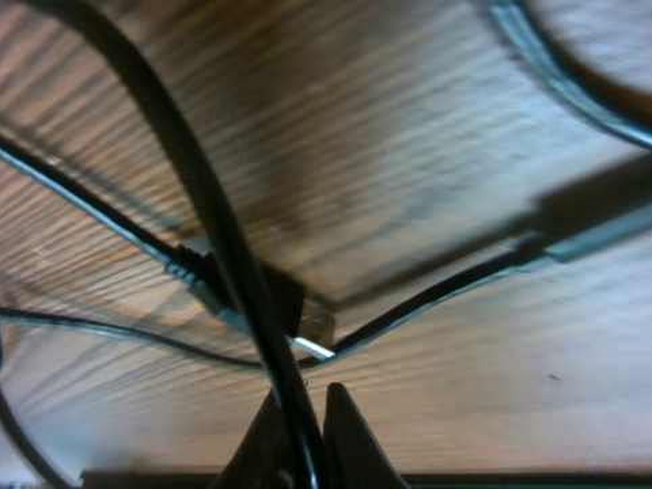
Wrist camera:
the point at <275, 359> depth value:
77 millimeters
camera range to the point at <459, 352>:
141 millimeters
depth at the point at <12, 401>:
258 millimeters
the point at <349, 144> range from camera:
84 millimeters
lens-to-point at <208, 355> distance:
169 millimeters
